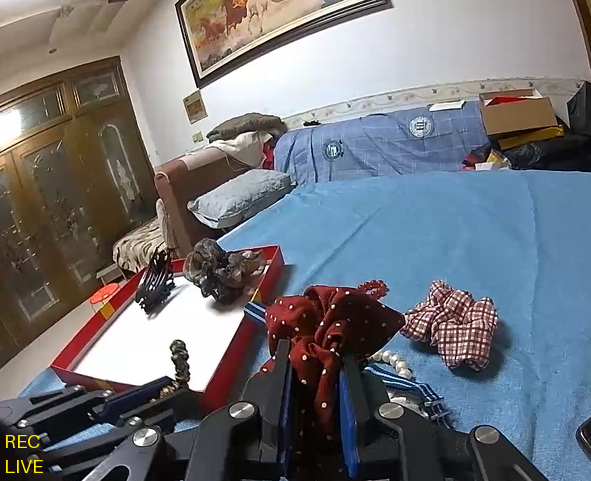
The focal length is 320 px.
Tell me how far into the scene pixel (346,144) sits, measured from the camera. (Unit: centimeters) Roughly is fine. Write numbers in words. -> one hundred eighty-four centimetres
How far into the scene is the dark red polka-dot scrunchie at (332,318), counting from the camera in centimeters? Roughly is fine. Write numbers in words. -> twelve centimetres
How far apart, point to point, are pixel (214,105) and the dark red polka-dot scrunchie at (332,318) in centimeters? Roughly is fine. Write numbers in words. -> three hundred centimetres
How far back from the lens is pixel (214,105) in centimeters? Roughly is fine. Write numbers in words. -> two hundred seventy-one centimetres
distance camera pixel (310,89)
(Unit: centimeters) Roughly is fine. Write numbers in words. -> two hundred eleven centimetres
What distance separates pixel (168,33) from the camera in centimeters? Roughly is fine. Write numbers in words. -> two hundred fifty-seven centimetres
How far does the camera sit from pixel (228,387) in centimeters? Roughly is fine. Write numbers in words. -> twenty-five centimetres
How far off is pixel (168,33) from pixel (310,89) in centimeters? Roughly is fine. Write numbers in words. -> one hundred eighty-five centimetres
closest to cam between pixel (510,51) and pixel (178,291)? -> pixel (178,291)
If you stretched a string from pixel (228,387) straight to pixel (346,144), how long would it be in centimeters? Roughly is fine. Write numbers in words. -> one hundred seventy-eight centimetres
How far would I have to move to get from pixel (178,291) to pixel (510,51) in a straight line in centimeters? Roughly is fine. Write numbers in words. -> one hundred ninety-three centimetres
